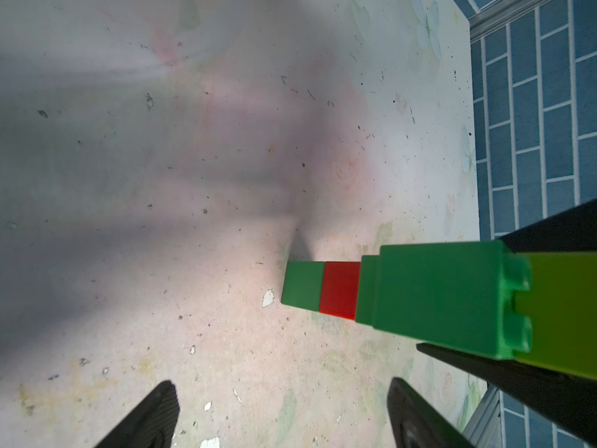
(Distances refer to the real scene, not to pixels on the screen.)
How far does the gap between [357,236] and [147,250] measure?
0.189 metres

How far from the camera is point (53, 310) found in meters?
0.102

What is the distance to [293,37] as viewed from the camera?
8.34 inches

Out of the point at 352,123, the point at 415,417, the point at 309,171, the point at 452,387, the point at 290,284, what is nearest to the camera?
the point at 415,417

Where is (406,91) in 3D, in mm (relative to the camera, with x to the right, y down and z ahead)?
(138, -159, 346)

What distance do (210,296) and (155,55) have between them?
13.3cm

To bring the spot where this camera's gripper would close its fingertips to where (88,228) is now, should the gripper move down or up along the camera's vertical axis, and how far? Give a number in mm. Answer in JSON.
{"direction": "up", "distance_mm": 54}

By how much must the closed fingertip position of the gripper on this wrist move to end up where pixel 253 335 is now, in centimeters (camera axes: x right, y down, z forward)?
(-2.5, 1.6, 7.7)

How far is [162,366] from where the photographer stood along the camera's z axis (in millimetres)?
129

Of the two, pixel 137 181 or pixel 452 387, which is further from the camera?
pixel 452 387

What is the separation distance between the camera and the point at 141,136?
0.132 m

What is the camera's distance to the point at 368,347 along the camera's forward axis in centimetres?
25.9

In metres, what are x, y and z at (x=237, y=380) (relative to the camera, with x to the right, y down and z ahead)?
(-0.041, 0.097, 0.158)

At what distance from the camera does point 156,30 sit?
0.141 meters

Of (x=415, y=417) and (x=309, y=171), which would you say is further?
(x=309, y=171)

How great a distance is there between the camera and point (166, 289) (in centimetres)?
13.4

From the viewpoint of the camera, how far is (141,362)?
0.403ft

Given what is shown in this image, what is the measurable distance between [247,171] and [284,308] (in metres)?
0.099

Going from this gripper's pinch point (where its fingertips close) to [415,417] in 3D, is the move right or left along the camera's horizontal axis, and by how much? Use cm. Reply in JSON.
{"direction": "right", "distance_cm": 4.1}

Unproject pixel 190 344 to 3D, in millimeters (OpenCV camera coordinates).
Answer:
(-64, 67, 140)

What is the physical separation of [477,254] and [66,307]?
16.9 centimetres

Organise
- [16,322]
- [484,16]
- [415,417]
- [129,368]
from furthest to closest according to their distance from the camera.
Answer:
[484,16], [129,368], [16,322], [415,417]

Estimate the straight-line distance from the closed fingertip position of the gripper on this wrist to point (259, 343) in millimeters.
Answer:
86

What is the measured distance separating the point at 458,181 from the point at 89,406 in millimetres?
550

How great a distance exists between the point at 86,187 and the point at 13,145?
0.028 metres

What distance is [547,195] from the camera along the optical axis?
0.532m
